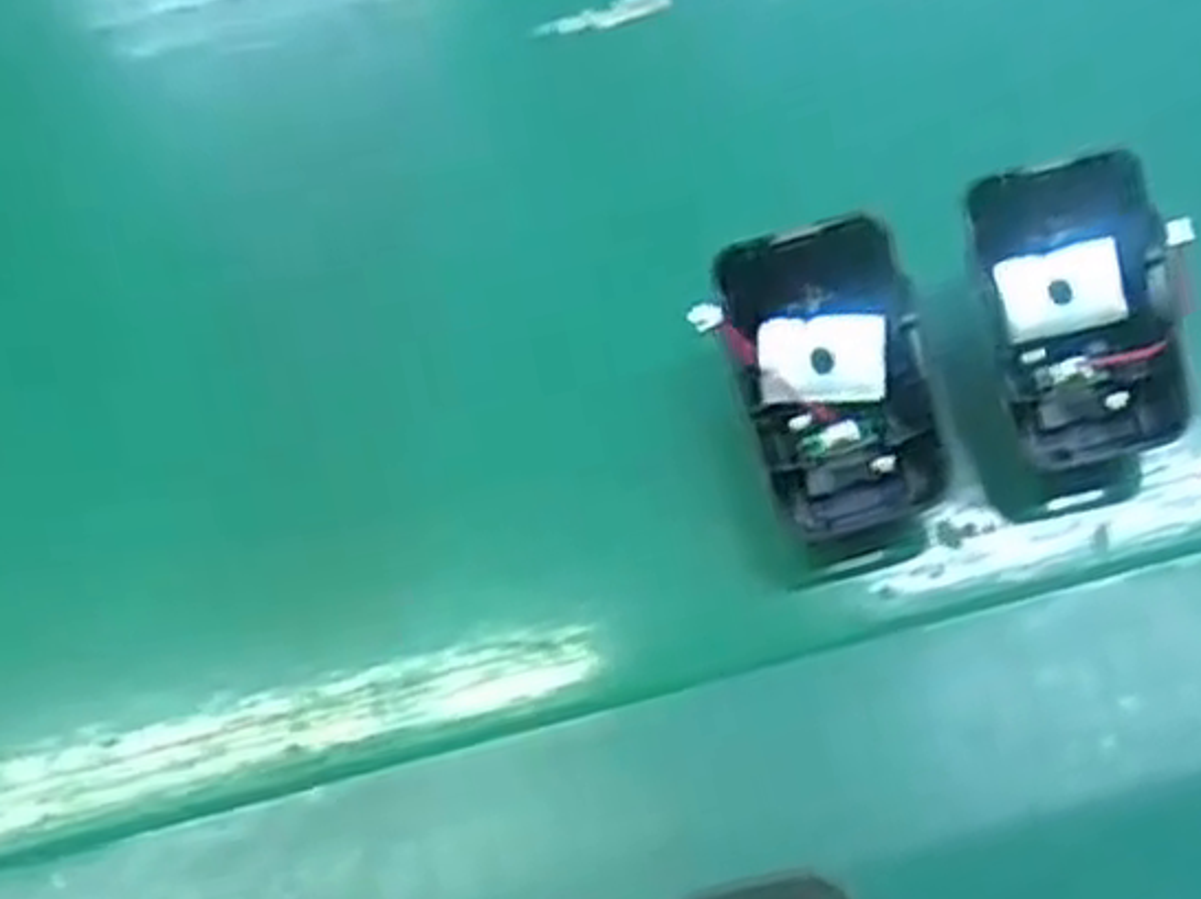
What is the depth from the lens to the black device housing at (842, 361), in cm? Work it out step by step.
Edges: (795, 230), (867, 535)
Physical size across the line of sight ≈ 7.3 cm
Size in pixels = sqrt((867 - 795)^2 + (535 - 230)^2) = 313 px
Focal length ≈ 1440 px
Distance from the camera = focal length * physical size / size in pixels = 1440 * 7.3 / 313 = 33.6 cm
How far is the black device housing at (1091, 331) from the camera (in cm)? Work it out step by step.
Edges: (1058, 162), (1129, 454)
Physical size across the line of sight ≈ 7.1 cm
Size in pixels = sqrt((1129 - 1058)^2 + (454 - 162)^2) = 301 px
Distance from the camera = focal length * physical size / size in pixels = 1440 * 7.1 / 301 = 34.0 cm
